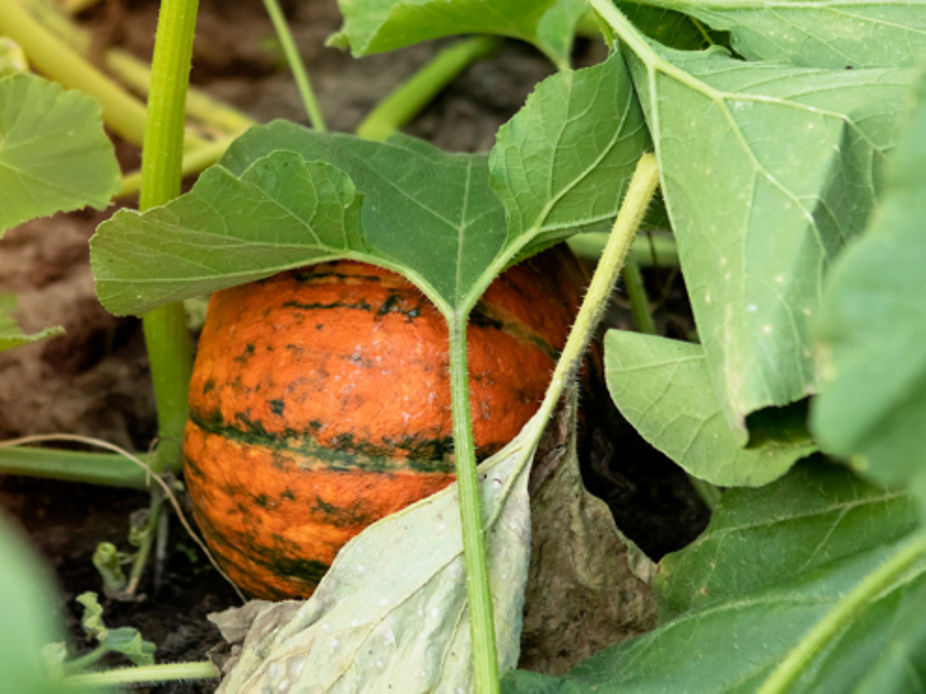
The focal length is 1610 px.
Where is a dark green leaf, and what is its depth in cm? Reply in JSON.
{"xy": [764, 201], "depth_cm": 57.5}
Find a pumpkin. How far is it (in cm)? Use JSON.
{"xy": [350, 404], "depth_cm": 69.1}
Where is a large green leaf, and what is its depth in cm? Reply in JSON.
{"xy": [384, 202], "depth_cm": 71.3}
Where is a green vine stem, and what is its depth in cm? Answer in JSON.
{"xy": [169, 167], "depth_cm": 73.2}
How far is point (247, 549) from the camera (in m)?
0.730
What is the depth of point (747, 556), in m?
0.626
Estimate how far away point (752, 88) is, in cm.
60.6
